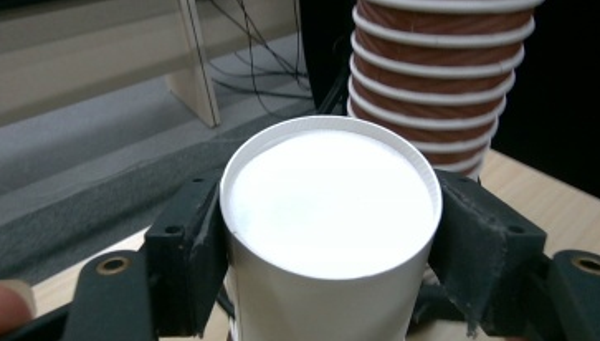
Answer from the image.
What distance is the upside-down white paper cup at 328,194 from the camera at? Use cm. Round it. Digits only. 9
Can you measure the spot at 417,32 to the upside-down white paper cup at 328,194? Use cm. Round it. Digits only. 11
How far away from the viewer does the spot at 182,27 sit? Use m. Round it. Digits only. 1.38
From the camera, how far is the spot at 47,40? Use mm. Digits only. 1143
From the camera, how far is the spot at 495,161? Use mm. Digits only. 457
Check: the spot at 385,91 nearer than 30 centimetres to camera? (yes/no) Yes
